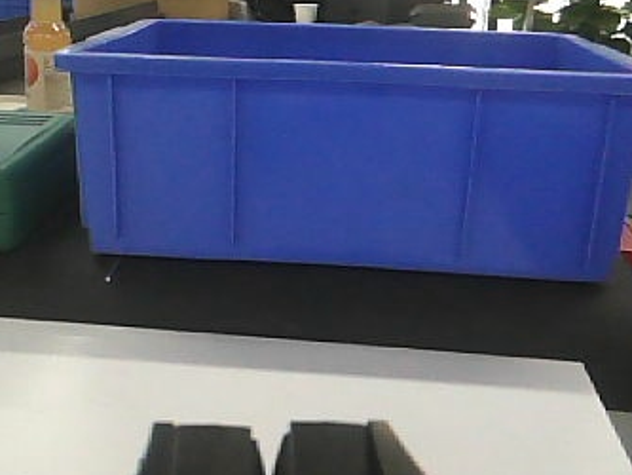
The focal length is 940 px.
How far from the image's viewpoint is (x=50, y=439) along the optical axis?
0.583m

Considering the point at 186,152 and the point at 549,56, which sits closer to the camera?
the point at 186,152

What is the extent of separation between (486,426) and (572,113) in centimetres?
25.4

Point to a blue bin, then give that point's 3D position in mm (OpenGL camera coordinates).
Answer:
(357,147), at (33, 72, -750)

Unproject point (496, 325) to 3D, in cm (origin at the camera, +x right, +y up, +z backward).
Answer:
(14.1, -6.9, -74.4)

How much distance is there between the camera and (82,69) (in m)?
0.734

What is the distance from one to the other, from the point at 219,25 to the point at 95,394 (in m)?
0.532

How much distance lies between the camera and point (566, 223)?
759mm

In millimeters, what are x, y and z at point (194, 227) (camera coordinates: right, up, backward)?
(-102, 9, -783)

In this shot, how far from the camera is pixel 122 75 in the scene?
29.14 inches

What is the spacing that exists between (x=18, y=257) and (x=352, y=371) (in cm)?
31.1

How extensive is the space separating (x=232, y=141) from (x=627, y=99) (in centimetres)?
30.2

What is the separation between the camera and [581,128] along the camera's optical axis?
73.1cm

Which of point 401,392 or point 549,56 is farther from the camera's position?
point 549,56

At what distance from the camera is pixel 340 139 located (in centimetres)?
74.8

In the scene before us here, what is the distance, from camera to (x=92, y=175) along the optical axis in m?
0.777

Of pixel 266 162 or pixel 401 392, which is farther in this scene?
pixel 266 162

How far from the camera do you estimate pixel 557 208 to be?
75.5cm
